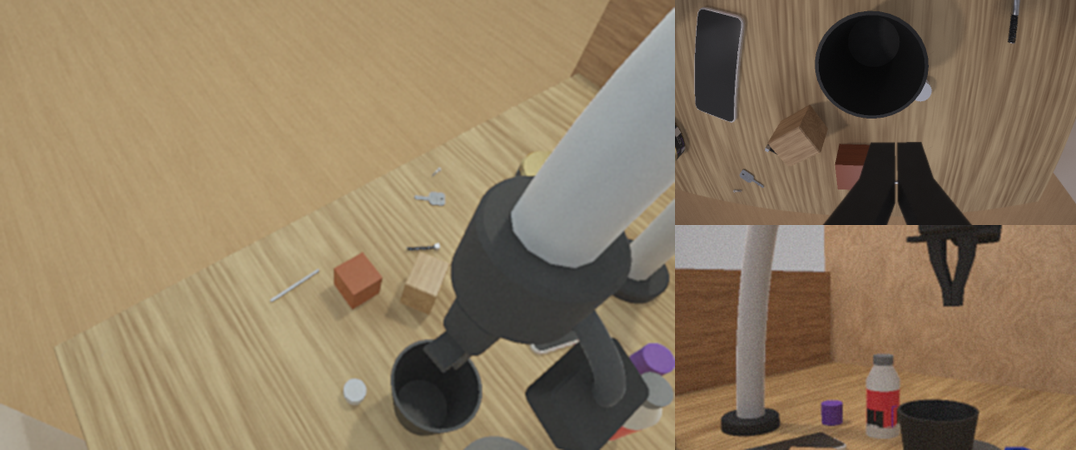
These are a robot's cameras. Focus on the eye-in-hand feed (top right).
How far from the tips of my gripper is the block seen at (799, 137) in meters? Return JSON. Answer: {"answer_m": 0.202}
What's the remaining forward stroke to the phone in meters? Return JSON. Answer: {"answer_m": 0.183}
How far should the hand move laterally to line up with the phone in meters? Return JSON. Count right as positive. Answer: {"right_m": -0.220}
